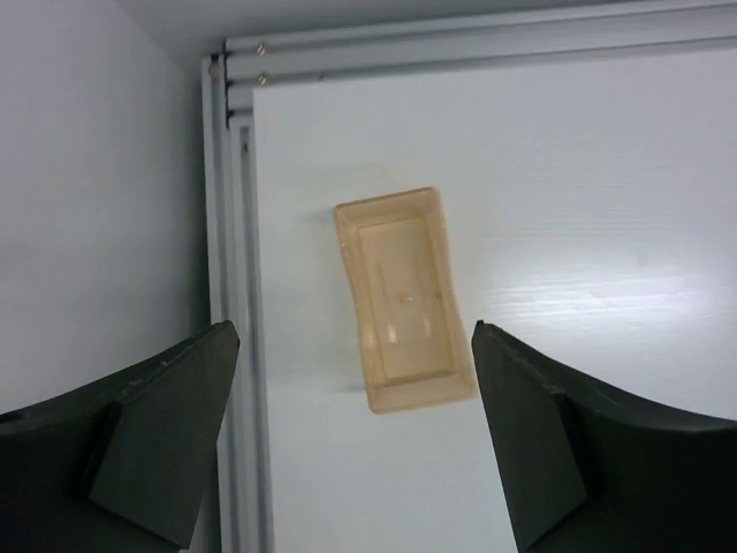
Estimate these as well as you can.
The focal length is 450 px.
Input: Checking alignment with the pale wooden tray at pixel column 416, row 362: does the arm go left or right?
Output: right
Input: Report the distance the pale wooden tray at pixel column 416, row 362 lies ahead of the fingertips along the gripper's heading. [inches]
Output: 5 in
